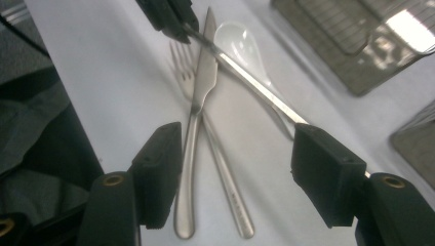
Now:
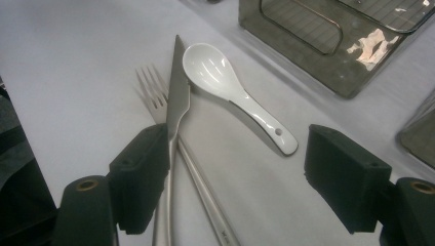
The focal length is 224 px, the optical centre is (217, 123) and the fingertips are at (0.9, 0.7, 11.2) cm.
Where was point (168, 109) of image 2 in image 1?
[196, 83]
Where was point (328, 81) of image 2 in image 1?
[344, 76]
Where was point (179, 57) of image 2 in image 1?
[209, 33]
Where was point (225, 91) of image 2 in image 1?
[249, 74]
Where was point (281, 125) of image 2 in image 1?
[293, 113]
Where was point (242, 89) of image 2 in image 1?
[265, 74]
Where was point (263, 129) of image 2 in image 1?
[277, 114]
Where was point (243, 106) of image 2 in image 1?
[263, 91]
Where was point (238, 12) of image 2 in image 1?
out of view
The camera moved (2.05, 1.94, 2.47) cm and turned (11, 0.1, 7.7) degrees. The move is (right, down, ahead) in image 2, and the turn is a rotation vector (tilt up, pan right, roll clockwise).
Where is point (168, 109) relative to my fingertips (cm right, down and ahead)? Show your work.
Same point in image 1: (196, 83)
Lens distortion: small
Without the rotation = (196, 83) rotated by (-11, -0.1, -7.7) degrees = (194, 129)
Parallax in x = 194 − 168 = 26 px
Pixels from centre = 194 − 217 = -23 px
Depth = (focal length × move right − pixels from centre × move ahead) / parallax = (224 × 2.05 − (-23) × 2.47) / 26 = (459.2 − (-56.81)) / 26 = 516.01 / 26 = 19.8 cm
Right of the camera = (x − centre x) × depth / focal length = (168 − 217) × 19.8 / 224 = -4.3 cm
Down from the camera = (y − centre y) × depth / focal length = (109 − 123) × 19.8 / 224 = -1.2 cm
From the fingertips = (right, down, depth) − fingertips = (-4.3, -1.2, 19.8) − (0.9, 0.7, 11.2) = (-5.2, -1.9, 8.6) cm
Between the fingers? no
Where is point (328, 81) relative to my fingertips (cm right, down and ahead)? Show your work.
Same point in image 1: (344, 76)
Lens distortion: small
Without the rotation = (344, 76) rotated by (-11, -0.1, -7.7) degrees = (336, 104)
Parallax in y = 104 − 81 = 23 px
Pixels from centre = 104 − 123 = -19 px
Depth = (focal length × move down − pixels from centre × move ahead) / parallax = (224 × 1.94 − (-19) × 2.47) / 23 = (434.56 − (-46.93)) / 23 = 481.49 / 23 = 20.9 cm
Right of the camera = (x − centre x) × depth / focal length = (328 − 217) × 20.9 / 224 = 10.4 cm
Down from the camera = (y − centre y) × depth / focal length = (81 − 123) × 20.9 / 224 = -3.9 cm
From the fingertips = (right, down, depth) − fingertips = (10.4, -3.9, 20.9) − (0.9, 0.7, 11.2) = (9.5, -4.6, 9.7) cm
Between the fingers? no
